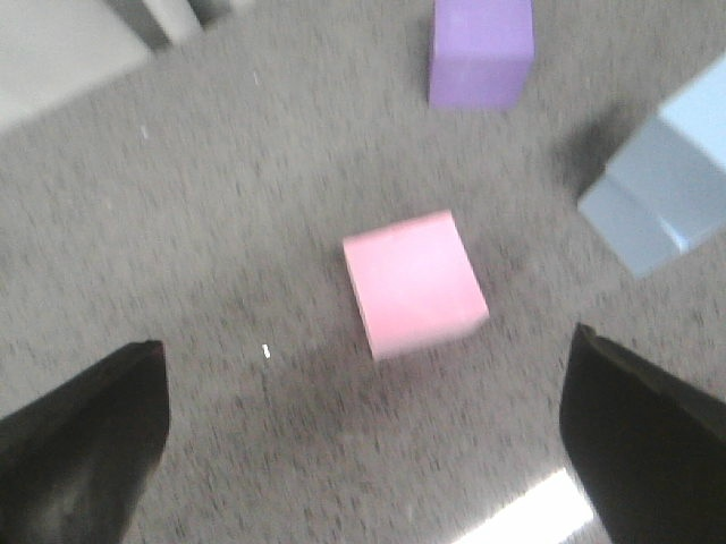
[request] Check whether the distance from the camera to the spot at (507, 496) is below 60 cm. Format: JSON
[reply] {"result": true}
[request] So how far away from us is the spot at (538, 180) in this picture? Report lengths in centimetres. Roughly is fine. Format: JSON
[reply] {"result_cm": 37}
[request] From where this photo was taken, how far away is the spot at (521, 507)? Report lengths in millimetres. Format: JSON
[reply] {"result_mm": 309}
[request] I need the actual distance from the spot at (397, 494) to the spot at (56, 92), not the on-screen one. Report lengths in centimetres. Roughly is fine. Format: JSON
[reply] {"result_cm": 35}
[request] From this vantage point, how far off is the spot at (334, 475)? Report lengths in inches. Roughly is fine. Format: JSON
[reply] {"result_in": 12}
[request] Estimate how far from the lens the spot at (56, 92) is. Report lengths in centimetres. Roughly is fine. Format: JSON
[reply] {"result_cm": 40}
